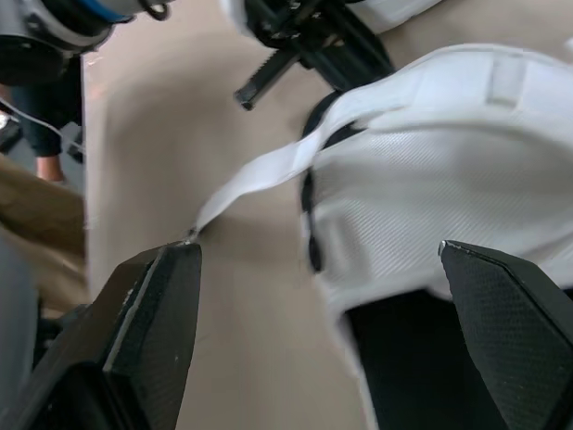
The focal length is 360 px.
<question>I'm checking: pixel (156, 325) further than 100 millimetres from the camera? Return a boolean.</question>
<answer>False</answer>
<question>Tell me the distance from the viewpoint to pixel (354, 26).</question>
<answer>17.9 centimetres.</answer>
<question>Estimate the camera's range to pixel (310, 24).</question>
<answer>18.6 centimetres.</answer>
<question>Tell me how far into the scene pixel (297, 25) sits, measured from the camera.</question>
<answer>18.3 centimetres.</answer>
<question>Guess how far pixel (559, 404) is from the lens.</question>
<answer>6.0 centimetres.</answer>
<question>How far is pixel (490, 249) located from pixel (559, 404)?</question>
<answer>3.6 centimetres.</answer>
